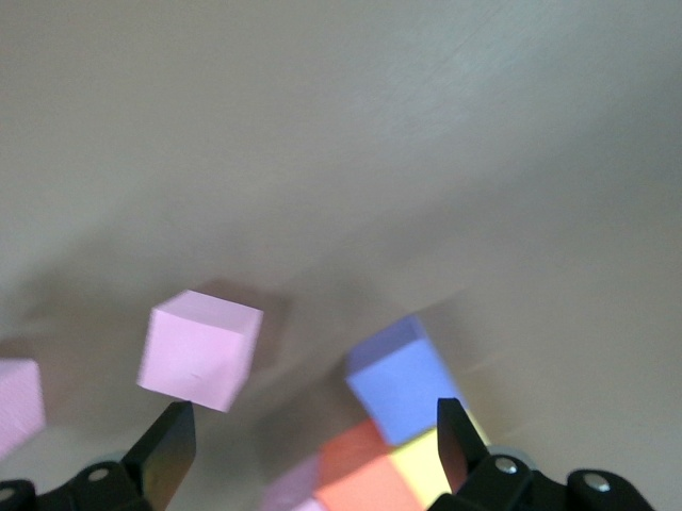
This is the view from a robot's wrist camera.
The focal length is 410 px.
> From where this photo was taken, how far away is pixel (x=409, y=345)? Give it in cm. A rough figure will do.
28 centimetres
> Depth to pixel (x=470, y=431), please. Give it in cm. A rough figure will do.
12 centimetres
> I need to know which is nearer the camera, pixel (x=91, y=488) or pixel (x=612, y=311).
pixel (x=91, y=488)
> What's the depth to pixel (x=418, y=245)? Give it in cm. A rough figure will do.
33 centimetres
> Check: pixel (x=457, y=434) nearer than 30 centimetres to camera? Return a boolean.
true
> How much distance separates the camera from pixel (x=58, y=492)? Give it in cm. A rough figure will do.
10 centimetres
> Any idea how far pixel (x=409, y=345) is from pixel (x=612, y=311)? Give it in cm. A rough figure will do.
18 centimetres
